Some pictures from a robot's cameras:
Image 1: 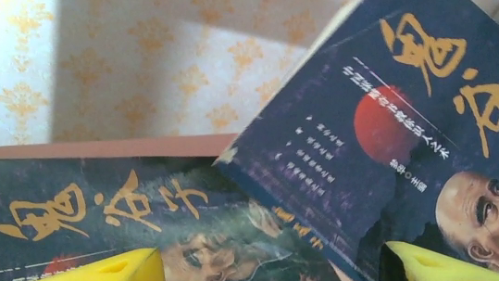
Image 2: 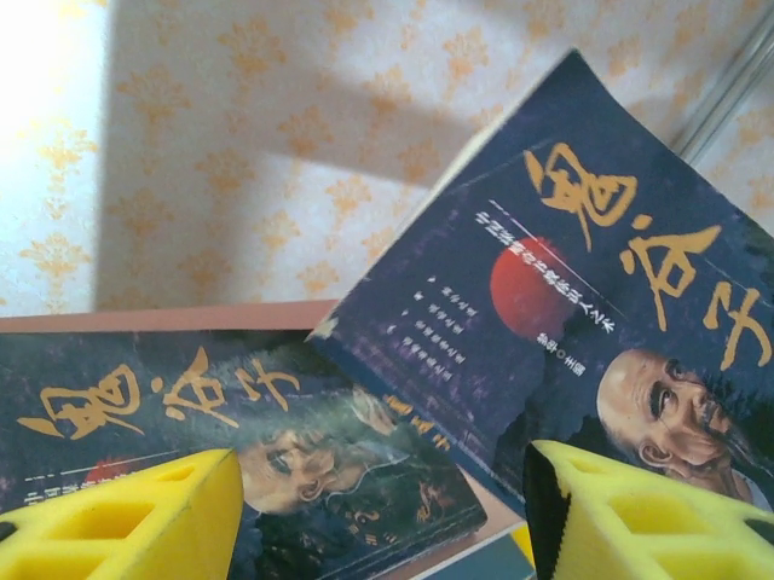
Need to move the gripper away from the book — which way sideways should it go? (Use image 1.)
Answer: Left.
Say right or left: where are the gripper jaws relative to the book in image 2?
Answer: Left.
